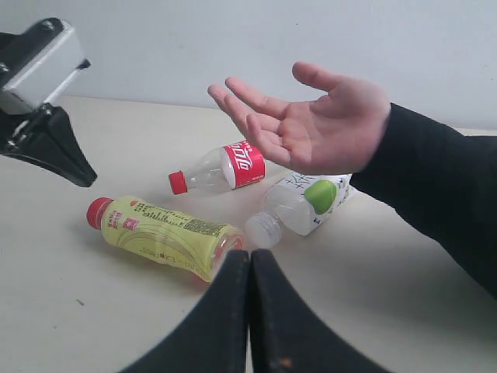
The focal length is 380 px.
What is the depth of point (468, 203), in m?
0.29
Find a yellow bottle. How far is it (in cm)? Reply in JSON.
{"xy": [175, 238], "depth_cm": 40.4}
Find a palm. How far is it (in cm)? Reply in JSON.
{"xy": [327, 135], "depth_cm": 32.3}
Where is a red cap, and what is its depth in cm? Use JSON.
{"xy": [95, 211], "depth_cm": 46.8}
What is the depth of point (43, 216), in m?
0.55
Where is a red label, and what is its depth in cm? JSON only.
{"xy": [245, 157], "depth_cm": 54.2}
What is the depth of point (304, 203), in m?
0.44
